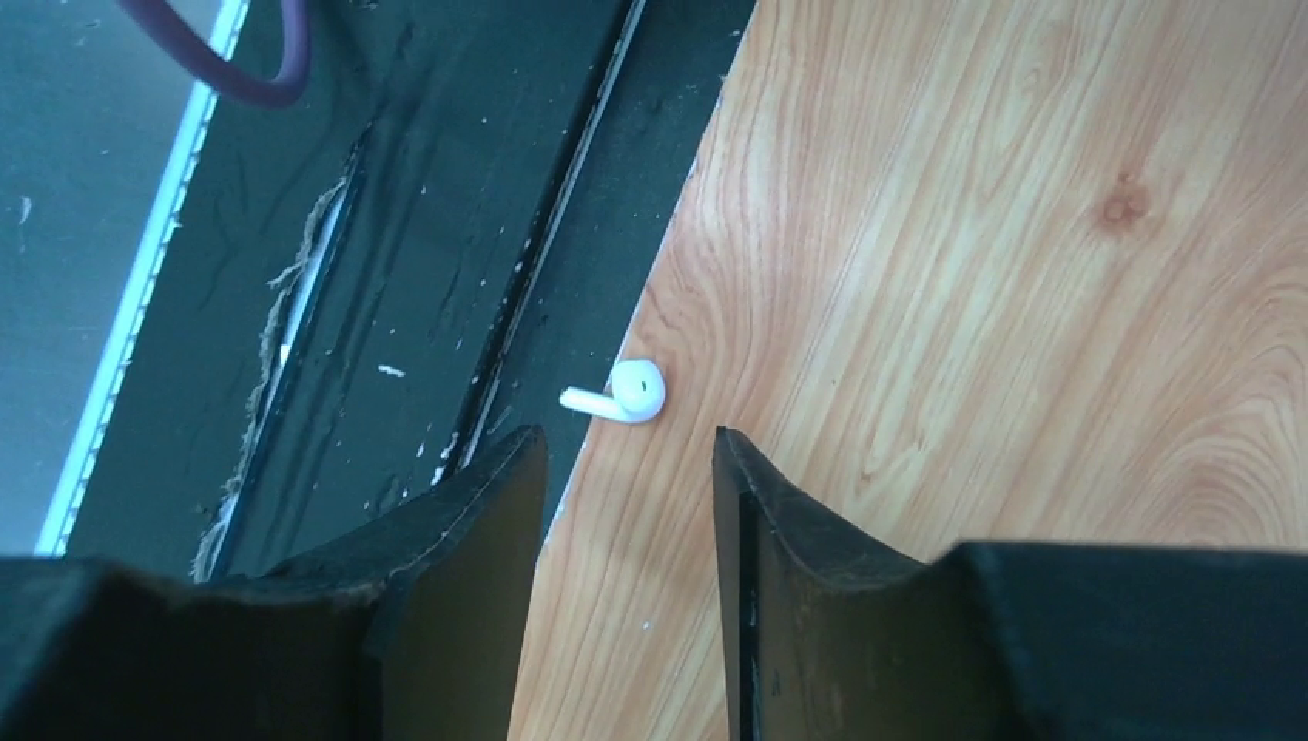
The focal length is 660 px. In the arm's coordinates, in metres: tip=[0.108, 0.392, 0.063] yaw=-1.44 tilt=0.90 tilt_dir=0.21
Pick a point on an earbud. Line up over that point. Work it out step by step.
Earbud: pixel (633, 405)
Spot straight below the gripper: (647, 430)
Error right in the picture ≈ -0.004 m
Error up in the picture ≈ 0.009 m
Picture right, in the arm's axes = (cos(yaw), sin(yaw)) = (cos(-1.44), sin(-1.44)) = (0.130, -0.991)
Picture up, in the arm's axes = (-sin(yaw), cos(yaw)) = (0.991, 0.130)
Move = error right × picture right + error up × picture up = -0.004 × (0.130, -0.991) + 0.009 × (0.991, 0.130) = (0.008, 0.005) m
Goal = tip + move = (0.108, 0.392) + (0.008, 0.005) = (0.116, 0.397) m
Distance to move = √(0.008² + 0.005²) = 0.009 m
Lined up before moving (within 0.02 m)? 0.009 < 0.02, so yes
